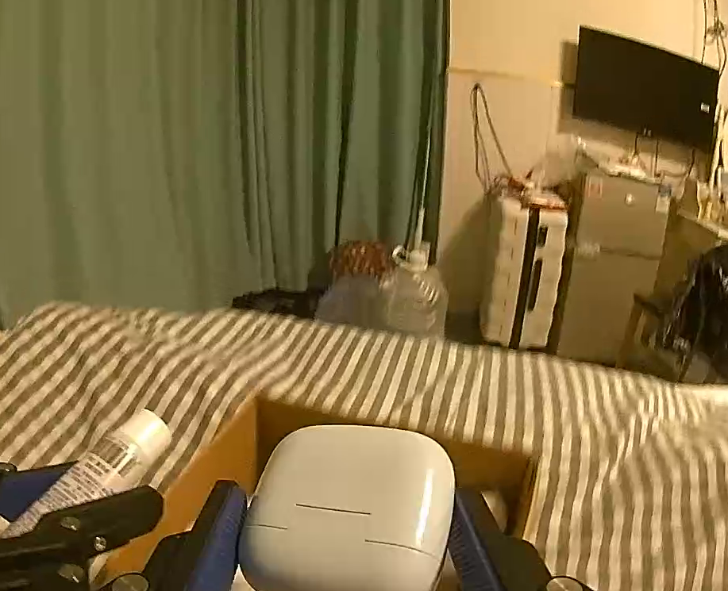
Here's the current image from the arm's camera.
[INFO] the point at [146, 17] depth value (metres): 1.3
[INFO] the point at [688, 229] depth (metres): 1.8
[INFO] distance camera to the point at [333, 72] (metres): 2.1
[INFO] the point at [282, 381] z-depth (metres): 0.5
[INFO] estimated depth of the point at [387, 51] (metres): 2.1
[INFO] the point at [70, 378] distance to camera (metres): 0.4
